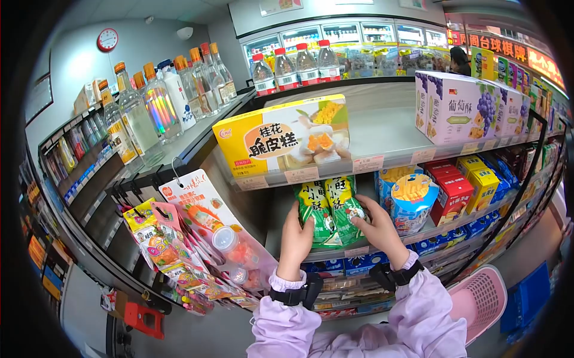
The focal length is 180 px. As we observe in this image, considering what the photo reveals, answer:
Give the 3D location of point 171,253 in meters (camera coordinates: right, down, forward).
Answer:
(-0.252, 0.155, 0.276)

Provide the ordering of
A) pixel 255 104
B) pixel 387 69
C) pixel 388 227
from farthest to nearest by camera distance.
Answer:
pixel 387 69
pixel 255 104
pixel 388 227

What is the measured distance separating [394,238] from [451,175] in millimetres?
226

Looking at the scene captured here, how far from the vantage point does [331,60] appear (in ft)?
1.42

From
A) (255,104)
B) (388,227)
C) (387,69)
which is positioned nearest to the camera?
(388,227)

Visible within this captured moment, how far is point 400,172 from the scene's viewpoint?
38.7 centimetres

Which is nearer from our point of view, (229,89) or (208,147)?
(208,147)

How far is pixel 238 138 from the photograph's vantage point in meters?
0.28

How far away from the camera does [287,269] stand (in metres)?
0.28

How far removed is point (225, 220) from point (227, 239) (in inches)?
1.26

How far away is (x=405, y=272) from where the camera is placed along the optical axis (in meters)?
0.25

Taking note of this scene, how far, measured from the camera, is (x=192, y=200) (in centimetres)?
23.4

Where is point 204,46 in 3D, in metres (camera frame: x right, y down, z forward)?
(-0.329, -0.455, 0.462)

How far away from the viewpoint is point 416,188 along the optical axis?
0.34 m

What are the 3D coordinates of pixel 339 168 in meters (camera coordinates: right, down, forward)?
(0.068, -0.011, 0.302)

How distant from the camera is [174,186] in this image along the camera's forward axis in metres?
0.22

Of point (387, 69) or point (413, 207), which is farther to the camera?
point (387, 69)

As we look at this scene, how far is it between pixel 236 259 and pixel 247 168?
156mm

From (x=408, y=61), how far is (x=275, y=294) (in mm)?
878

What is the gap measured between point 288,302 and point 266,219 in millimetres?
282

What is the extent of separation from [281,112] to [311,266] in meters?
0.42

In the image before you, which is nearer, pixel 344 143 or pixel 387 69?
pixel 344 143

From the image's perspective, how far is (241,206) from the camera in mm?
404
